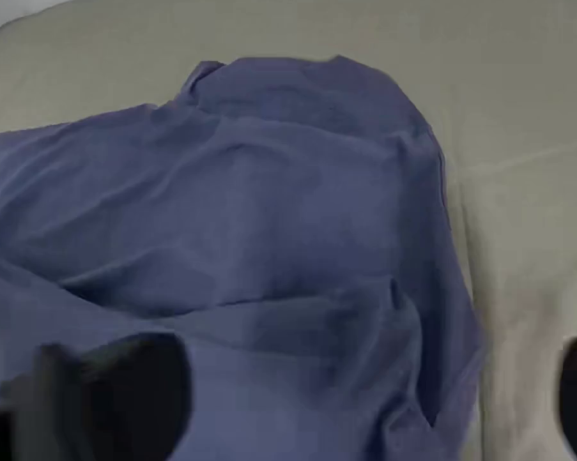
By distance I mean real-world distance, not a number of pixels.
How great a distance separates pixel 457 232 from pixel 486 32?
239 millimetres

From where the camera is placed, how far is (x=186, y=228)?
261 millimetres

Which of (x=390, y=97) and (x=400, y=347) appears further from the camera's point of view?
(x=390, y=97)

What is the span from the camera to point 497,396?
0.15 metres

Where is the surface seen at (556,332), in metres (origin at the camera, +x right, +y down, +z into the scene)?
(0.137, 0.062, 0.154)

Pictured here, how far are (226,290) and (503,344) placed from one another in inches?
6.45

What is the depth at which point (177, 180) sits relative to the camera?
28.2cm

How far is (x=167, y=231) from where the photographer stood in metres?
0.26

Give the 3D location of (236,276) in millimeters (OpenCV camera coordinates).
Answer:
(-33, 29, 233)

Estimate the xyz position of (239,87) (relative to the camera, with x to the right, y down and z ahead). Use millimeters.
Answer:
(-49, -127, 313)

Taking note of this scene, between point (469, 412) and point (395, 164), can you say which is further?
point (395, 164)

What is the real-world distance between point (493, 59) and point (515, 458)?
31.4 centimetres

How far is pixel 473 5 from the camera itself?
12.72 inches

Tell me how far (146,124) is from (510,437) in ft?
1.17

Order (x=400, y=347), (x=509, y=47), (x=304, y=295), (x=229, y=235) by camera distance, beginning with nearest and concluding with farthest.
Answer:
(x=400, y=347)
(x=304, y=295)
(x=229, y=235)
(x=509, y=47)

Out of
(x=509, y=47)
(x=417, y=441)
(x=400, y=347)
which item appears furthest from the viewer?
(x=509, y=47)

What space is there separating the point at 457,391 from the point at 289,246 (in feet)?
0.43

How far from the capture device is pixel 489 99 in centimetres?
24.3

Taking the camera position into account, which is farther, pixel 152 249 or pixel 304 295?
pixel 152 249

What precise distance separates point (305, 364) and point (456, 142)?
17.8 cm

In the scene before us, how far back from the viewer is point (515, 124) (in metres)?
0.22

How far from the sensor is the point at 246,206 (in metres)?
0.25

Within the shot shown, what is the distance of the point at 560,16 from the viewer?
276 mm
